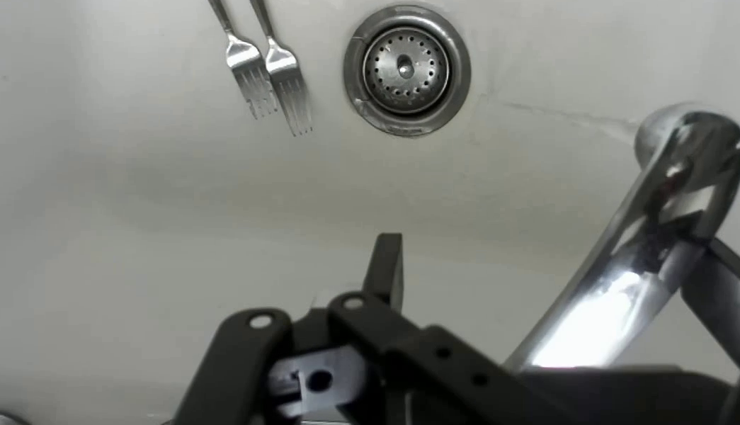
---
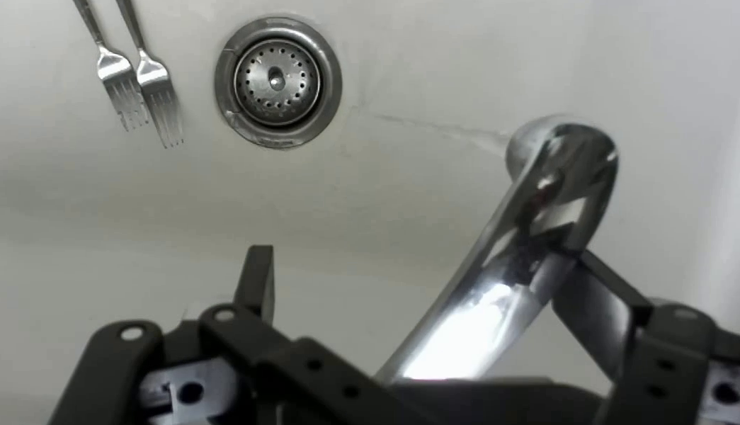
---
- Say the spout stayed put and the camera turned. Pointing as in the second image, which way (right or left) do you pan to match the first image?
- Left
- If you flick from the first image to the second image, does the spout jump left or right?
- Left
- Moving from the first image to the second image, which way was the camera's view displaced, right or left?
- Right
